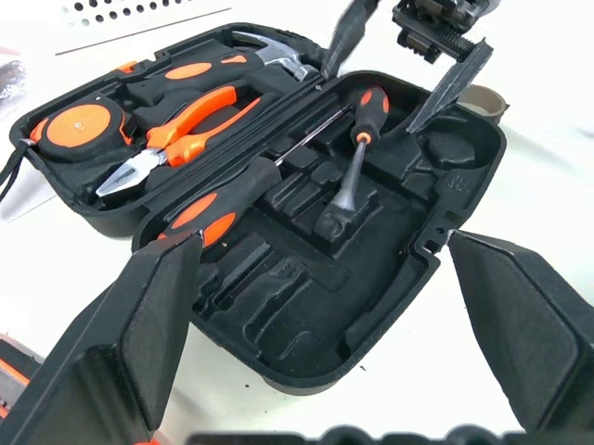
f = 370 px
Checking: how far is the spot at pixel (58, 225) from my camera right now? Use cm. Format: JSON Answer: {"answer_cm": 23.1}
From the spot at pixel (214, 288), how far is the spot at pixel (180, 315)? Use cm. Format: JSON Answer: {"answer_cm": 10.4}
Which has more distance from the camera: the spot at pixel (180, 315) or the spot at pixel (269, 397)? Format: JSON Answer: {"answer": "spot at pixel (269, 397)"}
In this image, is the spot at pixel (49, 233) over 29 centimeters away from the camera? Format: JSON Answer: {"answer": false}
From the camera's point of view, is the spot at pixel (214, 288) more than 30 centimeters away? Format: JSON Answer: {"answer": false}
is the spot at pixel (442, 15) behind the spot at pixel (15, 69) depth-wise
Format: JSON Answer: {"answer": false}
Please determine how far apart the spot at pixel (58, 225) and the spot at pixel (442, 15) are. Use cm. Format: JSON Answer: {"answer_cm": 27.8}
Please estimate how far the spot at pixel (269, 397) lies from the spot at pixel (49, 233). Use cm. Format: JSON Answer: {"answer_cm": 17.0}
